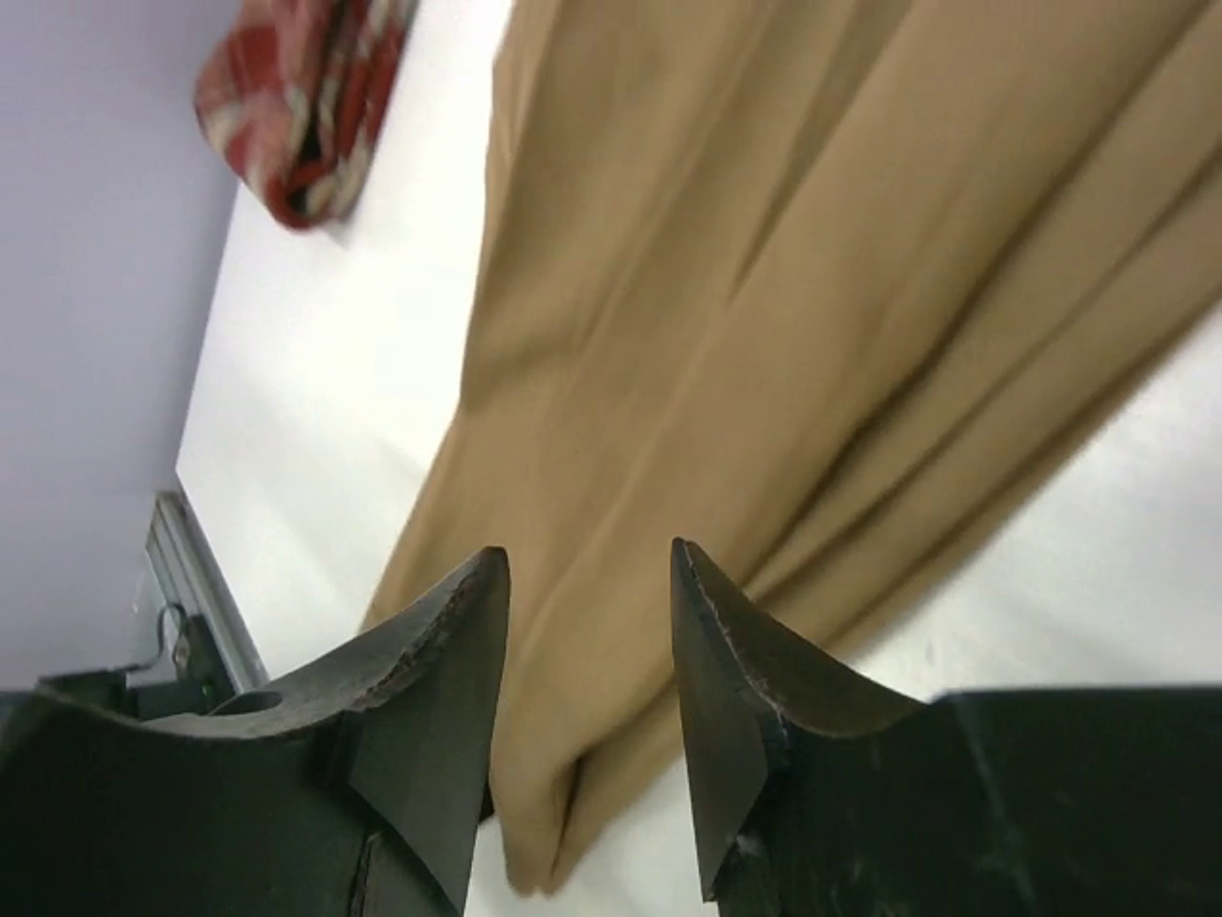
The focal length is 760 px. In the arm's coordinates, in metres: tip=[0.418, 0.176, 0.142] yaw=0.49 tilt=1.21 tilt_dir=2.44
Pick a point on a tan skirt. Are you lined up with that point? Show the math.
Tan skirt: at (833, 262)
Spot straight below the gripper: (853, 572)
Offset right in the picture ≈ 0.008 m, after correcting for the viewing angle (in raw pixels, the point is left of the landing spot)
Offset up in the picture ≈ 0.091 m
Picture right, in the arm's axes = (cos(yaw), sin(yaw)) = (cos(0.49), sin(0.49)) = (0.882, 0.471)
Picture up, in the arm's axes = (-sin(yaw), cos(yaw)) = (-0.471, 0.882)
Move = offset right · picture right + offset up · picture up = 0.008 · (0.882, 0.471) + 0.091 · (-0.471, 0.882) = (-0.036, 0.084) m
Goal = tip + move = (0.418, 0.176) + (-0.036, 0.084) = (0.382, 0.260) m
Length of the move = √((-0.036)² + 0.084²) = 0.091 m
Lined up (within 0.02 m)? 0.091 ≥ 0.02, so no
